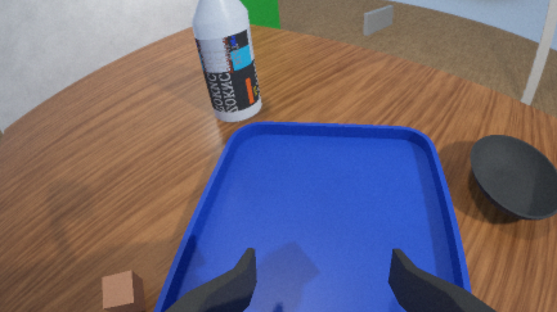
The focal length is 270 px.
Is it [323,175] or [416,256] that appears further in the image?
[323,175]

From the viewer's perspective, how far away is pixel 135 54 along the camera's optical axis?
67.0 centimetres

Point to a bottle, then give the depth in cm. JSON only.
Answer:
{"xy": [225, 49], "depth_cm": 28.9}

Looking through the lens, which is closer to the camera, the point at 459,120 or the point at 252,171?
the point at 252,171

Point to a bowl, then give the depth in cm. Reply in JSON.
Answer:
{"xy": [516, 177], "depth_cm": 21.6}

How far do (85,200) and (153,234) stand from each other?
0.408 feet

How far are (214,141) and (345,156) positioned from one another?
0.157 meters

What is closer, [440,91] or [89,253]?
[89,253]

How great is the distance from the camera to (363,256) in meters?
0.196

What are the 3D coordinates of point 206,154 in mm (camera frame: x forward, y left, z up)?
(313, 84, 1)

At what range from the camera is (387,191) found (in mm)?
238

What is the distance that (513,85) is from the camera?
5.248 feet

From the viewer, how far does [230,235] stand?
226 millimetres

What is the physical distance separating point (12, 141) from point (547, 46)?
248.1 centimetres

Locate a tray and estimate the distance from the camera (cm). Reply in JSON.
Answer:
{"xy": [318, 235], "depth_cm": 21.6}

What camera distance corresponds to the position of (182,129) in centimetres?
35.8

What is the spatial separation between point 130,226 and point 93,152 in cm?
17.9

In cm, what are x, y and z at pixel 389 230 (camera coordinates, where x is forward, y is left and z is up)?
(20.9, -9.0, -6.3)

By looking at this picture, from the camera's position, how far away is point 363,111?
0.341m

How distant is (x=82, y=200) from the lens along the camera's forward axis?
0.276 meters

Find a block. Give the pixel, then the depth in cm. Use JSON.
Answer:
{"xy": [124, 293], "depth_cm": 17.4}
